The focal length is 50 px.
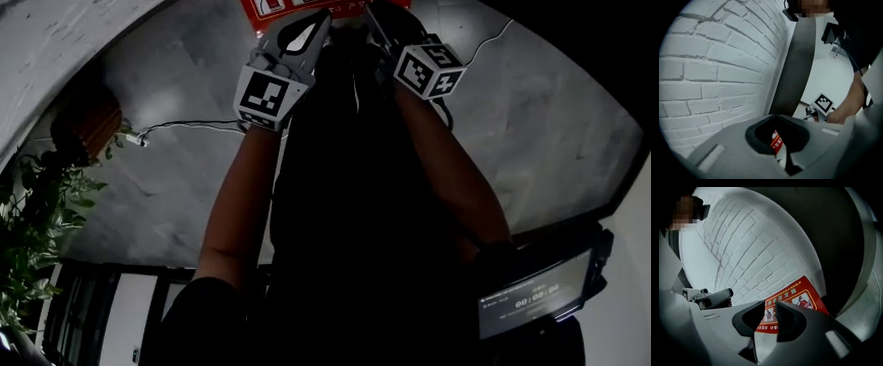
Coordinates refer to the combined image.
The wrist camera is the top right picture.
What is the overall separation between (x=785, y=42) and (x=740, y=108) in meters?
0.559

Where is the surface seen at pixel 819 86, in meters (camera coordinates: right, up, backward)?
(2.023, 0.107, -1.833)

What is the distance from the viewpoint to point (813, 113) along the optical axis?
12.2 centimetres

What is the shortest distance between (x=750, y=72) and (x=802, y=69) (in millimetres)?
326

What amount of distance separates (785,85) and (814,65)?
2.829 m

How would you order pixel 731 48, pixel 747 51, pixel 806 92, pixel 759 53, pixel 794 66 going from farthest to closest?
1. pixel 806 92
2. pixel 794 66
3. pixel 759 53
4. pixel 747 51
5. pixel 731 48

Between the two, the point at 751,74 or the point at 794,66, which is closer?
the point at 751,74

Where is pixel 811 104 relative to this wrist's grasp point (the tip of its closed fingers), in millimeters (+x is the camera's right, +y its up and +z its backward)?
(126, 2, -42)

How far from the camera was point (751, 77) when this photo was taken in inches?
9.49

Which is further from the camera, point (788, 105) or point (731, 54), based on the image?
point (788, 105)

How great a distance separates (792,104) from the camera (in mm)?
354

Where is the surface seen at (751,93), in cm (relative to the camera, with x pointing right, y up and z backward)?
(-11.2, -2.4, -27.1)

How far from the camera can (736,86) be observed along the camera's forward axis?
0.193 metres

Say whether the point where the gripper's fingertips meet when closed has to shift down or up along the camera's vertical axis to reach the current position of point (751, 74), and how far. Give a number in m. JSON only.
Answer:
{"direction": "up", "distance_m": 0.121}

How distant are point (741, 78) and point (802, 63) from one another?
1.280 ft

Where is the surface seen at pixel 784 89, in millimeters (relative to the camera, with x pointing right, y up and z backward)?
(91, 3, -381)

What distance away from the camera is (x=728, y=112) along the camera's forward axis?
187 millimetres

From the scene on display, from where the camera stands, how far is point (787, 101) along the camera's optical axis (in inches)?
14.48

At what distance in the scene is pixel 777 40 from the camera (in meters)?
0.287

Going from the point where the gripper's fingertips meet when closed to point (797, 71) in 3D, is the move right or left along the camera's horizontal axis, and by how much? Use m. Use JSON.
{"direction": "right", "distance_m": 0.170}

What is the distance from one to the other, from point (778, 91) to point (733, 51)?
0.358m

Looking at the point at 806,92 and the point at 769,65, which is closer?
the point at 769,65

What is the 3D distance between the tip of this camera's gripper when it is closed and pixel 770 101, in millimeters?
328

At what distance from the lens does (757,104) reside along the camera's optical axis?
0.342 m

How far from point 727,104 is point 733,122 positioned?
11.9 centimetres

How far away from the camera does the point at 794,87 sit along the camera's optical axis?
0.347m

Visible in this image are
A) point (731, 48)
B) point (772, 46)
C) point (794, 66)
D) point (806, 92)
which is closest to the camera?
point (731, 48)
